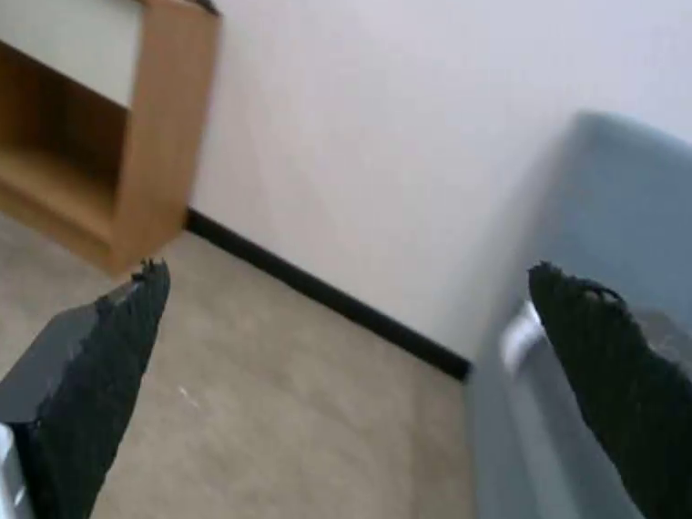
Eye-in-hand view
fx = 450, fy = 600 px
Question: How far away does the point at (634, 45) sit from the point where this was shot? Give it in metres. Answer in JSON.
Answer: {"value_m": 0.979}

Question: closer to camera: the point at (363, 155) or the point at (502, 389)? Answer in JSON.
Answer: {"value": "point at (502, 389)"}

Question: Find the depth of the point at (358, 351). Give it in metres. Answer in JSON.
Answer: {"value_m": 1.090}

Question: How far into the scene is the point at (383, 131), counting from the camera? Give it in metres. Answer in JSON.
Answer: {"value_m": 1.094}

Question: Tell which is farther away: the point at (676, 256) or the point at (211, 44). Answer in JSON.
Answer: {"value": "point at (211, 44)"}

